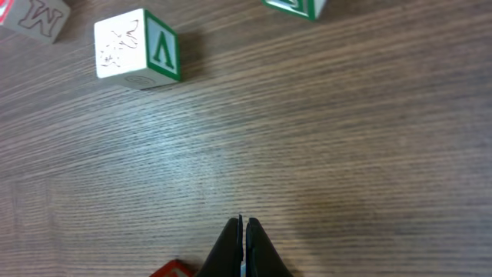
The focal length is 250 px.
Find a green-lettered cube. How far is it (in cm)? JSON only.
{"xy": [137, 50], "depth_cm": 11.7}
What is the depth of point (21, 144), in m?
0.18
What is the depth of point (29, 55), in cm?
18.5
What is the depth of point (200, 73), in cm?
14.1
